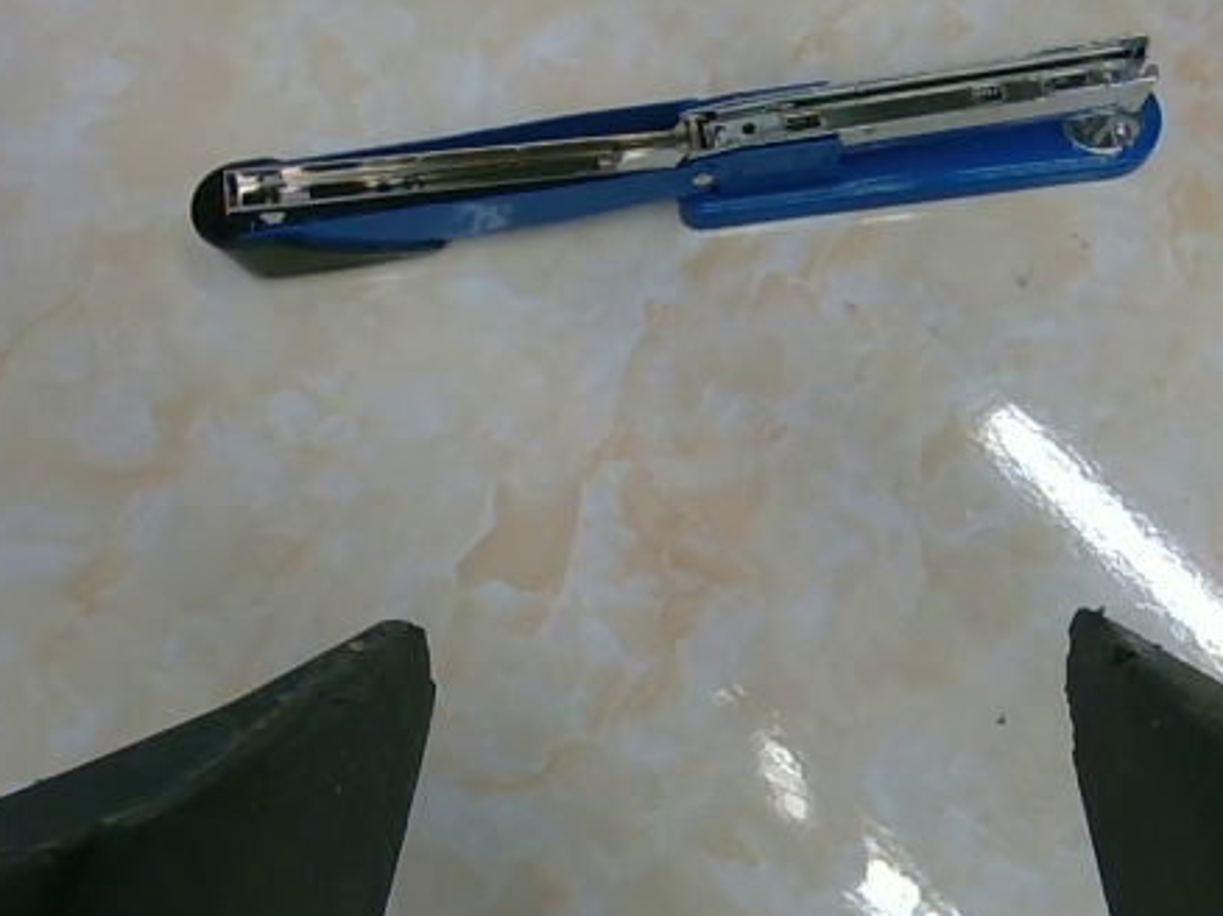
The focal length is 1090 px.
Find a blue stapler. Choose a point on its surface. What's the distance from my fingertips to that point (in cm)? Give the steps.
Where the fingertips would meet: pixel (741, 648), depth ≈ 14.9 cm
Blue stapler: pixel (1059, 115), depth ≈ 32.8 cm
Ahead = object depth − fingertip depth = 32.8 − 14.9 = 17.9 cm
Right of the fingertips ≈ 9.7 cm
Down from the fingertips ≈ -13.7 cm
Distance = √(ahead² + right² + down²) = √(17.9² + 9.7² + (-13.7)²) = 24.5 cm
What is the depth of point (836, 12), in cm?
35.2
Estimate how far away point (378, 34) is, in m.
0.347
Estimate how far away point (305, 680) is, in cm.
11.9
